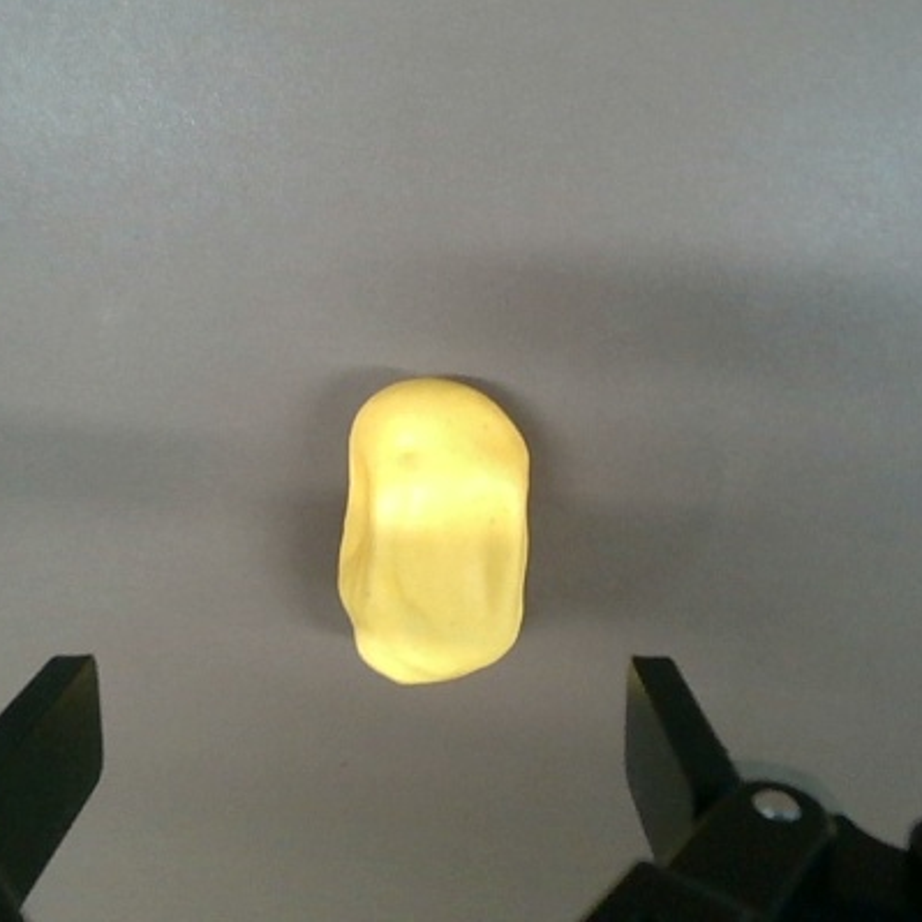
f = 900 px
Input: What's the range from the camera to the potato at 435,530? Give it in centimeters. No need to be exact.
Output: 24
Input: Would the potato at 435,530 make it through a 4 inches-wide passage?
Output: yep
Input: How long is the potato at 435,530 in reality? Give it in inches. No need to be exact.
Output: 3
